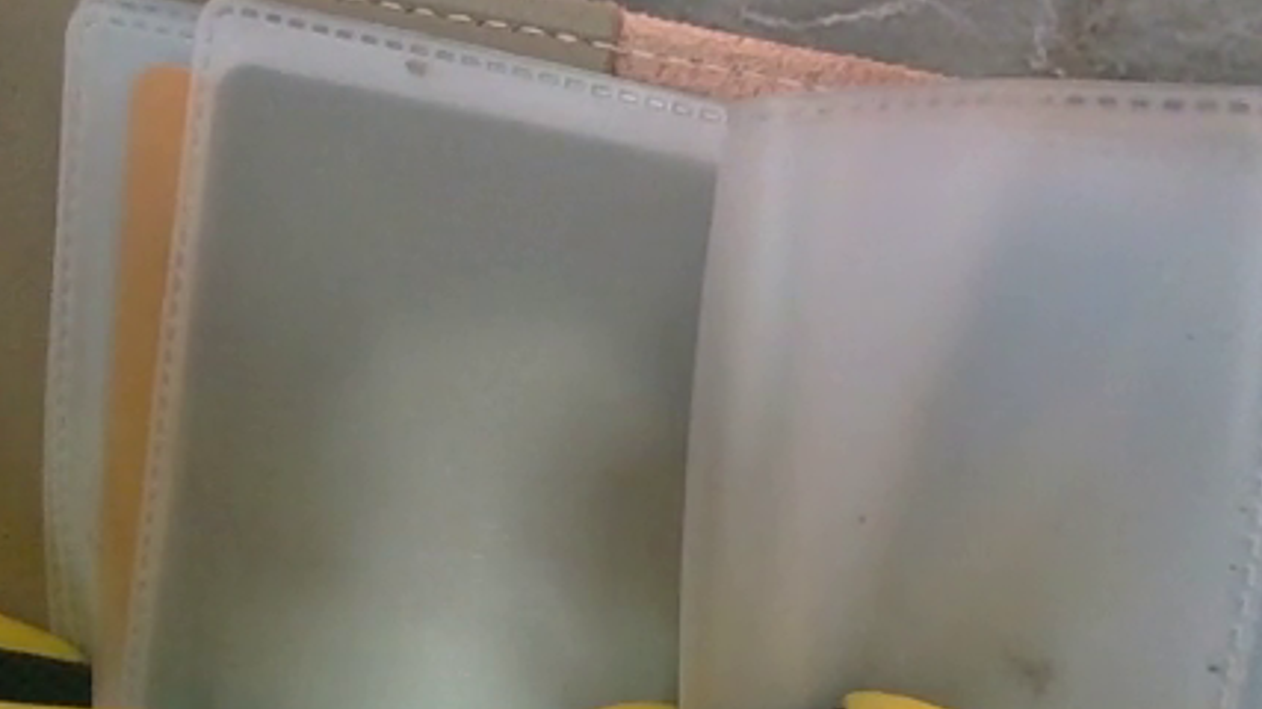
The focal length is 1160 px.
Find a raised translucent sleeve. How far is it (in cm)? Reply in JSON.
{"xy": [991, 412], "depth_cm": 8.4}
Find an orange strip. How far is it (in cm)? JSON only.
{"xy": [158, 293], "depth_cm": 9.8}
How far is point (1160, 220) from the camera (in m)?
0.081
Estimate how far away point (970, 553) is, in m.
0.086
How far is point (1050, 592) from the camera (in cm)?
8.5
